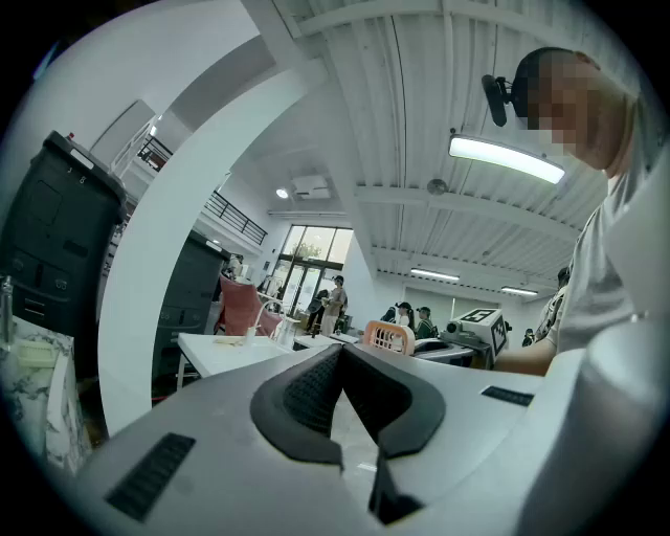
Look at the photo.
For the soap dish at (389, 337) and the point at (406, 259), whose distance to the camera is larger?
Probably the point at (406, 259).
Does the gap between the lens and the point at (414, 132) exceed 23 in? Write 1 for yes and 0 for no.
1
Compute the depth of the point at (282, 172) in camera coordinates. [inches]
Somewhere near 190.8 in.
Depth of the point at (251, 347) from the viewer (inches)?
36.2 in, roughly.
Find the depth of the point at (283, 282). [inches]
Looks like 257.6 in.
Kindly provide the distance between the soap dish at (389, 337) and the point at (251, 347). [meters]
Best guess: 1.060 m.
